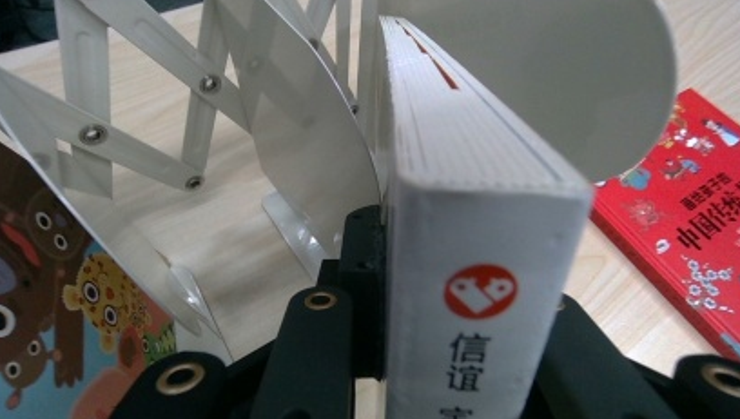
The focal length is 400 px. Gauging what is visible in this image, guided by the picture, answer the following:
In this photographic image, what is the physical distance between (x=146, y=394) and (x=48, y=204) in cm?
12.5

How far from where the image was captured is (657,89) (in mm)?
108

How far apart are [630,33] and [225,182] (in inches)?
8.98

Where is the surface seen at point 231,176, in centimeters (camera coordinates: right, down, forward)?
(-9.2, -2.2, 26.2)

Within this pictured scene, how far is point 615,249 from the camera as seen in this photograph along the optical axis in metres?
0.259

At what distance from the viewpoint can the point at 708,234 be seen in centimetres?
25.7

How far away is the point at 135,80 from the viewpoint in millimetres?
301

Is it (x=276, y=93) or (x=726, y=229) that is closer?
(x=276, y=93)

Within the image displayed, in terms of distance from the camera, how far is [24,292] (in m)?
0.121

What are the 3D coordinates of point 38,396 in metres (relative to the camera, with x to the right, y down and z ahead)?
(-0.096, 0.054, 0.115)

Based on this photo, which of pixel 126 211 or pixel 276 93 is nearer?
pixel 276 93

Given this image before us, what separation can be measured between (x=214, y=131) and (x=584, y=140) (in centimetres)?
23.6

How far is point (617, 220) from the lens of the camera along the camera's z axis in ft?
0.847

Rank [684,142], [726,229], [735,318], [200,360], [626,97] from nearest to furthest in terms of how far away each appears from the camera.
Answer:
[200,360] < [626,97] < [735,318] < [726,229] < [684,142]

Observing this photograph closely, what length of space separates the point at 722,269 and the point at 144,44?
1.102ft

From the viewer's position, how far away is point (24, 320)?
0.118m

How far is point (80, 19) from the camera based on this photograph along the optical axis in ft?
0.399

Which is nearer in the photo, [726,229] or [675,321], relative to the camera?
[675,321]

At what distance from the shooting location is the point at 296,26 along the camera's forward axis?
0.174 metres

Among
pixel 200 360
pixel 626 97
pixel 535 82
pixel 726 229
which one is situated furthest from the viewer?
pixel 726 229

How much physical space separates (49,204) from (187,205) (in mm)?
106

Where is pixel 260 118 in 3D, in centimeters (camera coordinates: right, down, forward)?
(-5.1, -4.2, 18.5)
